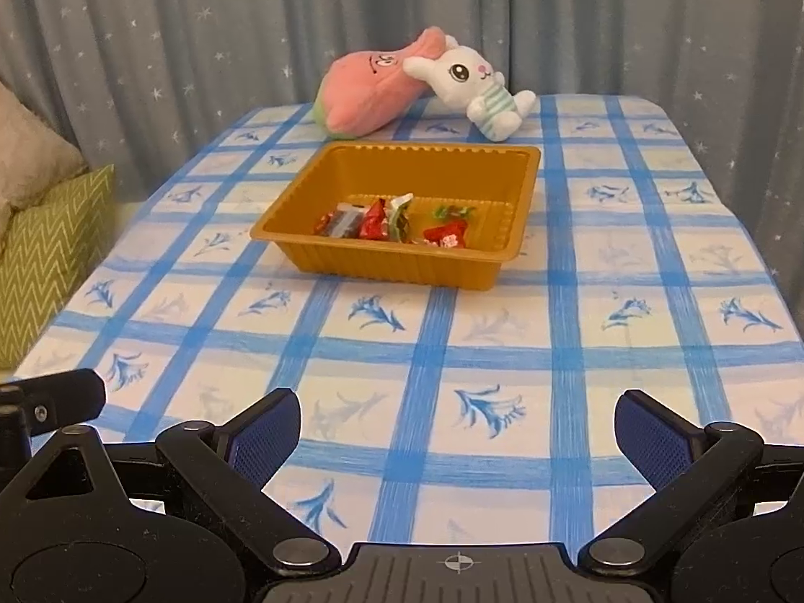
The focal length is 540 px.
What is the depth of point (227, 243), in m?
0.622
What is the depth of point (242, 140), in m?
0.885
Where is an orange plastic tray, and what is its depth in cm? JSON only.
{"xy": [493, 179], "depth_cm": 63.1}
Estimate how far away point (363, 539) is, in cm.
31.8
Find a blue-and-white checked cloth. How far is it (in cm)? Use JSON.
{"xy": [457, 417], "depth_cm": 40.1}
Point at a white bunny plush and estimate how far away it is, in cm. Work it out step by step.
Pixel: (461, 78)
Endpoints: (438, 58), (521, 124)
Size in the image = √((521 - 438)² + (124 - 58)²) = 106 px
Actual size ≈ 15.4 cm
Distance from the camera = focal length × actual size / size in the image = 540 × 15.4 / 106 = 78.5 cm
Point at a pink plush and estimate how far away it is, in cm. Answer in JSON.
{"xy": [365, 88], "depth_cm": 77.1}
